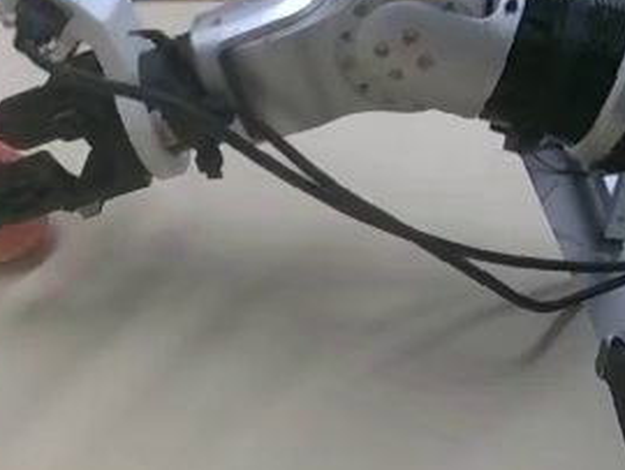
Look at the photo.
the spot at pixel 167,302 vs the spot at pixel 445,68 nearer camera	The spot at pixel 445,68.
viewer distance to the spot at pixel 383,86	15.0 in.
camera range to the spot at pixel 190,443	14.3 in.
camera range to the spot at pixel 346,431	14.7 in.
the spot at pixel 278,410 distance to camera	15.0 in.
